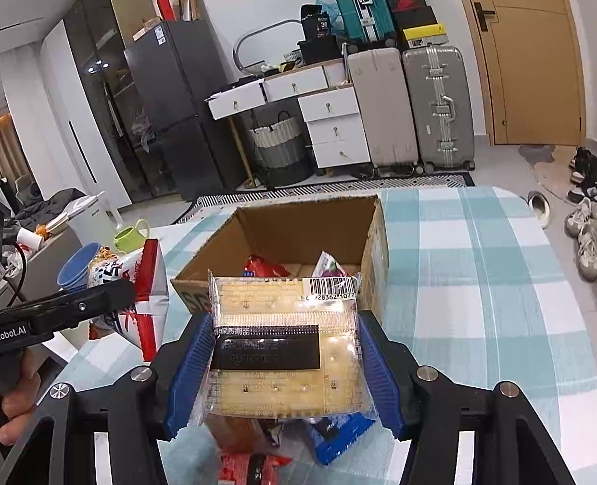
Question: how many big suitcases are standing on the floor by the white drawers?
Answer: Two

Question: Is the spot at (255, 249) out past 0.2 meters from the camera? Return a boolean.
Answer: True

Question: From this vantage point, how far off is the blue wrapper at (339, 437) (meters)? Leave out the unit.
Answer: 0.211

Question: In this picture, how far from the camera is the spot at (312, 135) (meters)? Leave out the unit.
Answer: 1.927

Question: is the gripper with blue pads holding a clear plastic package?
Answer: Yes, it has a clear package of pale yellow food between its blue pads.

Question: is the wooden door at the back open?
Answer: No, it's closed

